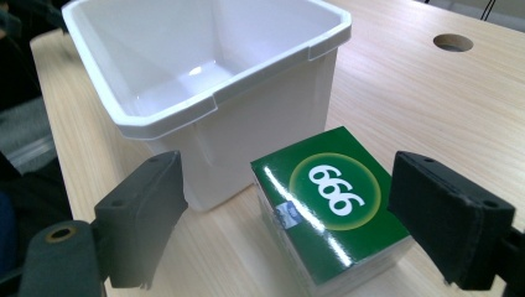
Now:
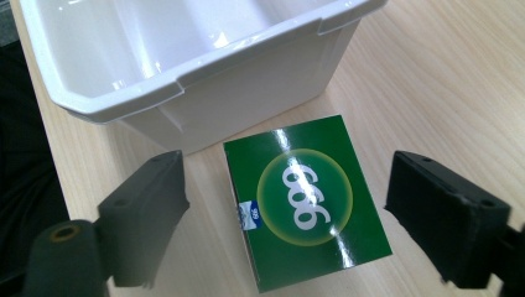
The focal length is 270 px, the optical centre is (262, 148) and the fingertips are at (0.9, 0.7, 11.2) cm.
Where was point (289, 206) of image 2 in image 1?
[322, 198]
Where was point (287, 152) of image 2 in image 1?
[309, 158]
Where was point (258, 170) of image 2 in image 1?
[286, 175]
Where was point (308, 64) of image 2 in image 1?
[306, 97]
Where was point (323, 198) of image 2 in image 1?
[351, 187]
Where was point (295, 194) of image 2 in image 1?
[325, 188]
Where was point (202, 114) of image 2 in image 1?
[227, 147]
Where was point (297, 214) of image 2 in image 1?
[332, 204]
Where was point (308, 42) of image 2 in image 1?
[303, 71]
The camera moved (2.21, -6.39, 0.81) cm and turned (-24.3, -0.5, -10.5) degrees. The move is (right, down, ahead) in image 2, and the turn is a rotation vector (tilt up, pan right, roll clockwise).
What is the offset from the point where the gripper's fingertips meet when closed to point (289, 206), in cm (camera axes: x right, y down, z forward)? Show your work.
Same point in image 1: (322, 198)
Lens distortion: small
Without the rotation = (322, 198) rotated by (24.3, 0.5, 10.5) degrees = (325, 93)
Disparity in y = 93 - 206 = -113 px
Pixels from centre = 93 - 148 = -55 px
Depth = (focal length · move down - pixels from centre · move ahead) / disparity = (270 · (-6.39) - (-55) · 0.81) / (-113) = (-1725.3 - (-44.55)) / (-113) = -1680.75 / (-113) = 14.9 cm
Right of the camera = (x - centre x) · depth / focal length = (289 - 262) · 14.9 / 270 = 1.5 cm
Down from the camera = (y - centre y) · depth / focal length = (206 - 148) · 14.9 / 270 = 3.2 cm
From the fingertips = (right, down, depth) - fingertips = (1.5, 3.2, 14.9) - (0.9, 0.7, 11.2) = (0.6, 2.5, 3.7) cm
Would the fingertips close on that exact spot? no
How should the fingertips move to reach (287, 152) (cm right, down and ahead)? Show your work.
Same point in image 1: (309, 158)
Lens distortion: small
Without the rotation = (309, 158) rotated by (24.3, 0.5, 10.5) degrees = (323, 48)
Disparity in y = 48 - 152 = -104 px
Pixels from centre = 48 - 148 = -100 px
Depth = (focal length · move down - pixels from centre · move ahead) / disparity = (270 · (-6.39) - (-100) · 0.81) / (-104) = (-1725.3 - (-81)) / (-104) = -1644.3 / (-104) = 15.8 cm
Right of the camera = (x - centre x) · depth / focal length = (287 - 262) · 15.8 / 270 = 1.5 cm
Down from the camera = (y - centre y) · depth / focal length = (152 - 148) · 15.8 / 270 = 0.2 cm
From the fingertips = (right, down, depth) - fingertips = (1.5, 0.2, 15.8) - (0.9, 0.7, 11.2) = (0.6, -0.5, 4.6) cm
Would the fingertips close on that exact spot? no
